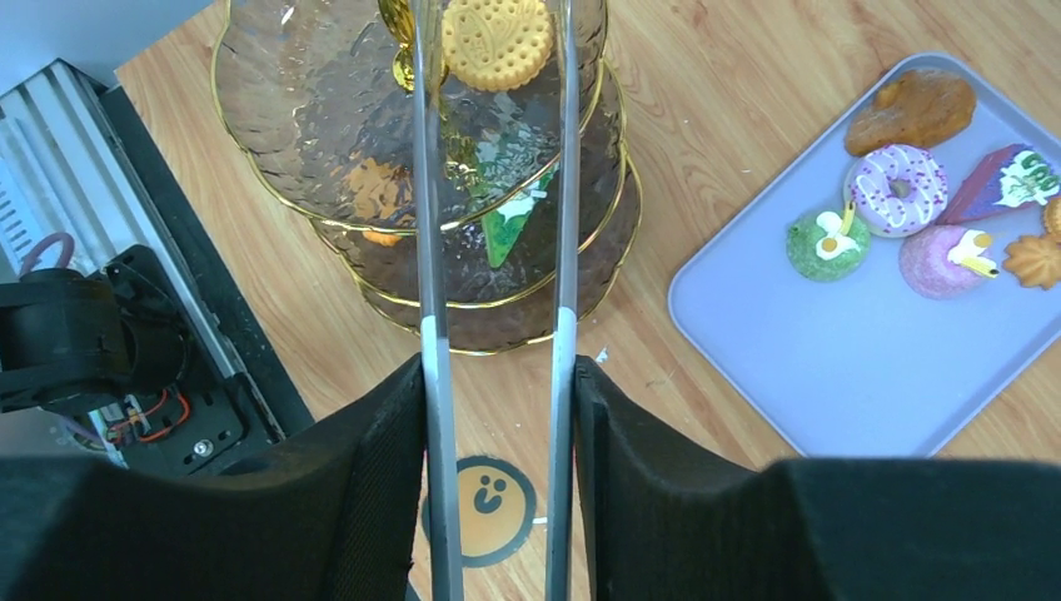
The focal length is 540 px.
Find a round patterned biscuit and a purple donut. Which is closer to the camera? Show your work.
Round patterned biscuit: pixel (496, 30), depth: about 20.8 cm
Purple donut: pixel (896, 178), depth: about 39.3 cm
Comparison: 20.8 < 39.3
Closer to the camera: round patterned biscuit
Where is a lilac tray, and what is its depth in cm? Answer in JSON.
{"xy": [867, 366], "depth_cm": 40.6}
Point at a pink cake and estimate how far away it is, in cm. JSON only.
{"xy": [1011, 182], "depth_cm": 38.1}
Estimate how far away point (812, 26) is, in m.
0.447
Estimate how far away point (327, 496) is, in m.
0.071
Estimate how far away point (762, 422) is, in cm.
41.0
